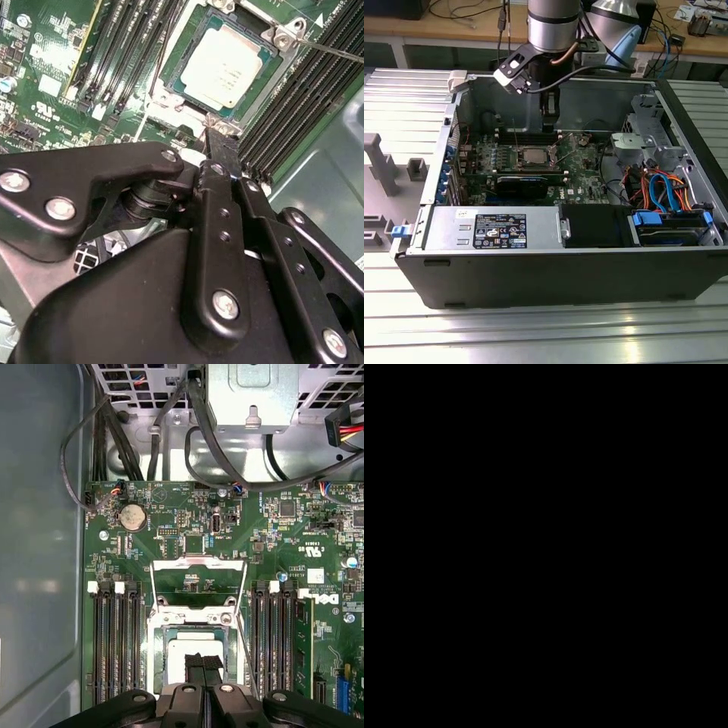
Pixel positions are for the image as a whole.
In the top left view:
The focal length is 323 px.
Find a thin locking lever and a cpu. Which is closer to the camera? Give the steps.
Thin locking lever: at (335, 52), depth ~ 16.0 cm
Cpu: at (222, 70), depth ~ 20.6 cm
Depths: 16.0 < 20.6
Closer to the camera: thin locking lever
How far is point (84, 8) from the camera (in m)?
0.194
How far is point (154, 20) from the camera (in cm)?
19.6
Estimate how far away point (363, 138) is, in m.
0.203
